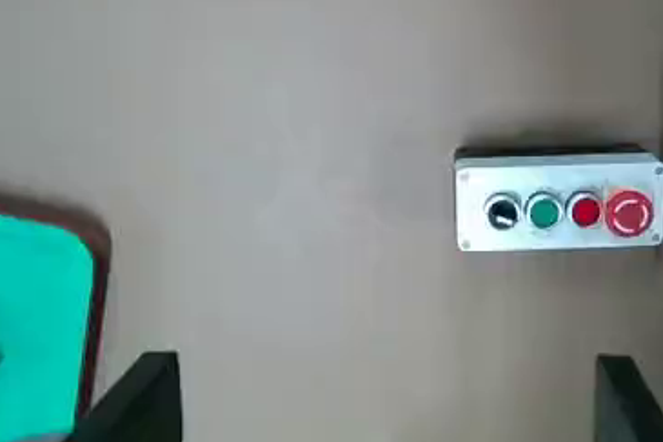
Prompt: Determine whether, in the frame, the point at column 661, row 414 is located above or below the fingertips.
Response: below

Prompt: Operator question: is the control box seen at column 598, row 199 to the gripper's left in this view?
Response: no

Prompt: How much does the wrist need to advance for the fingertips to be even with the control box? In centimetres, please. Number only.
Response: 40.9

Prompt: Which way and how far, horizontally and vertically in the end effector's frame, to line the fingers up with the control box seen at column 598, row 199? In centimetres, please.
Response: right: 13.6 / down: 5.1

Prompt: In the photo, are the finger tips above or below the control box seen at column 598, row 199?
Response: below

